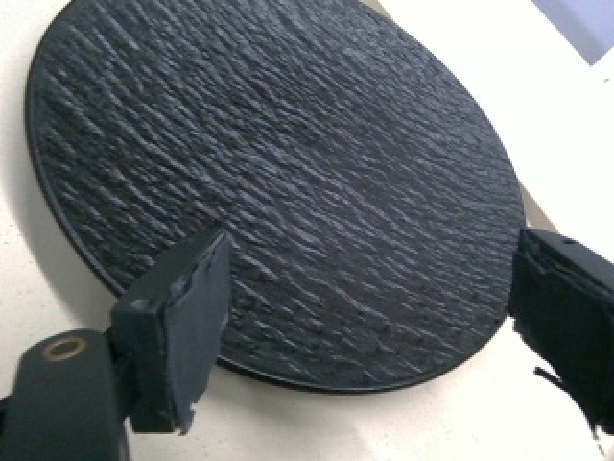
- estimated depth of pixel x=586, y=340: 7.2 centimeters.
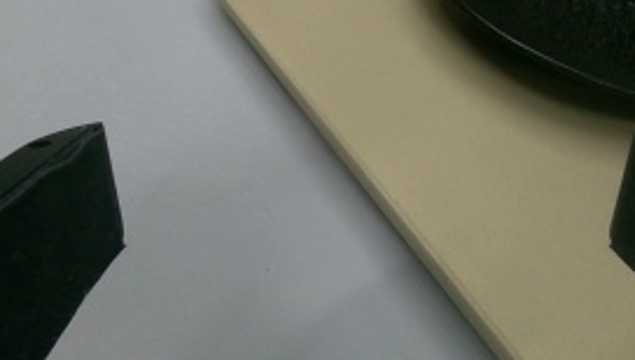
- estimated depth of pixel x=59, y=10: 24.0 centimeters.
